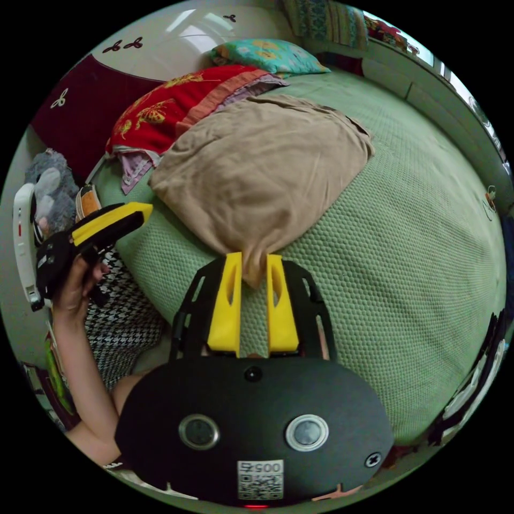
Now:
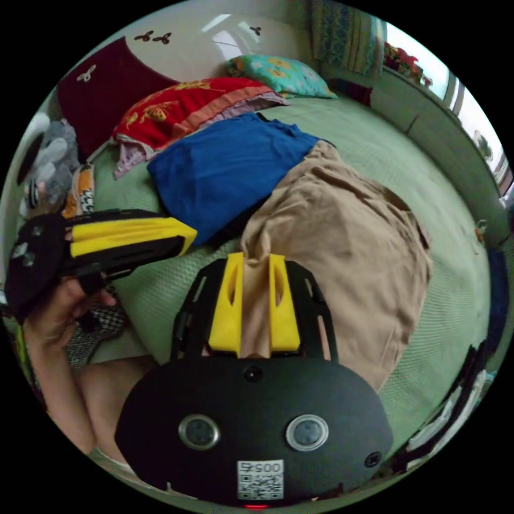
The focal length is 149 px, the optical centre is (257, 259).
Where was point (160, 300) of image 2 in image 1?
hidden
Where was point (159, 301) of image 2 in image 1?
hidden
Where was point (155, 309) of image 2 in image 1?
hidden
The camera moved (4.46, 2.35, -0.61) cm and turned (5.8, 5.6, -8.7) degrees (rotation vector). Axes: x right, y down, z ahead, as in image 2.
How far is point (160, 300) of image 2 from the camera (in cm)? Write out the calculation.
Match in image 1: hidden, so can't triangulate
Depth ~ 15.8 cm
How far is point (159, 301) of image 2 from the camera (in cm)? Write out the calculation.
Match in image 1: hidden, so can't triangulate
Depth ~ 15.8 cm
